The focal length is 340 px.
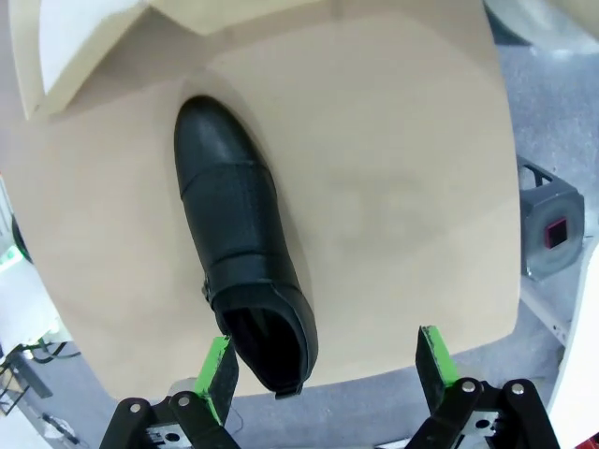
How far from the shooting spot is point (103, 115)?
29.4cm

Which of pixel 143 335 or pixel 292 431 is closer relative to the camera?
pixel 143 335

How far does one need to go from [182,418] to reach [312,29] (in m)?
0.297

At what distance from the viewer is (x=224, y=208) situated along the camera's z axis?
0.260 m

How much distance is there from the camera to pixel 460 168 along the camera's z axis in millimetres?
298

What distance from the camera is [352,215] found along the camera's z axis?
0.319 meters

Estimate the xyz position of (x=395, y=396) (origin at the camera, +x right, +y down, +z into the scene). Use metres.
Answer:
(0.495, 0.832, 1.549)

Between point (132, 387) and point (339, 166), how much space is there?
1.389 ft

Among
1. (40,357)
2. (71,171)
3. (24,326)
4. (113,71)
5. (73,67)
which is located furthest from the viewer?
(40,357)

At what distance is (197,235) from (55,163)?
0.213 meters

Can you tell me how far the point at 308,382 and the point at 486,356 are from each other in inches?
58.55

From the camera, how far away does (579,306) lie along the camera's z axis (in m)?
0.333

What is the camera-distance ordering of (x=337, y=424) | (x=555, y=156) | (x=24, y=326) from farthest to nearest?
(x=337, y=424) → (x=555, y=156) → (x=24, y=326)

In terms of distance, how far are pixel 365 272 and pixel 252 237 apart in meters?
0.138

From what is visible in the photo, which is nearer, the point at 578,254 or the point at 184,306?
the point at 184,306

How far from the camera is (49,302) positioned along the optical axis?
476 mm

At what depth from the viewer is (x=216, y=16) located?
0.734ft

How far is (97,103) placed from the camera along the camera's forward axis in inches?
11.40

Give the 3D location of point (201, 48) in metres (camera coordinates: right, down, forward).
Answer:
(-0.089, -0.170, 0.271)

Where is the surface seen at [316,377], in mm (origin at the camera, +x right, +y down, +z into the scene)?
(22, 176, 390)

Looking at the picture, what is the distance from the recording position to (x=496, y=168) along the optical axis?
0.296 meters

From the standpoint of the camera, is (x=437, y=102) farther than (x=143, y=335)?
No

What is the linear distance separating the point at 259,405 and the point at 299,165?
63.76 inches
